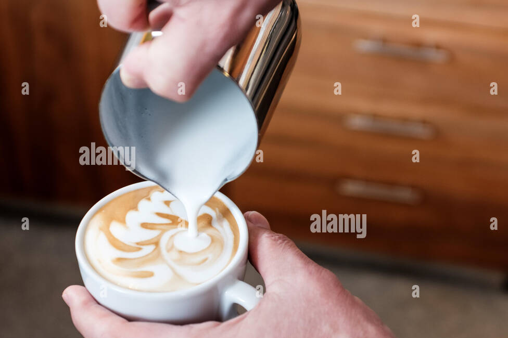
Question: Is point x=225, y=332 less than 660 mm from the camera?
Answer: Yes.

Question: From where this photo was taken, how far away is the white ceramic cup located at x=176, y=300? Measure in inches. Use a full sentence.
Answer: The distance from the camera to the white ceramic cup located at x=176, y=300 is 20.7 in.

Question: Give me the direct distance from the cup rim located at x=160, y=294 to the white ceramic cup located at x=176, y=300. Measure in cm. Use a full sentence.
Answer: Measured in 3D, the distance from the cup rim located at x=160, y=294 to the white ceramic cup located at x=176, y=300 is 1.0 cm.

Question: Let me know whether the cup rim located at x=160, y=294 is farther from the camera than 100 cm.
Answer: No.

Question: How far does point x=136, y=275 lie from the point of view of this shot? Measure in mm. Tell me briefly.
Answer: The camera sees point x=136, y=275 at a depth of 545 mm.

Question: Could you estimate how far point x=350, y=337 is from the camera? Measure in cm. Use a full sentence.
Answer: In this image, the depth of point x=350, y=337 is roughly 51.8 cm.

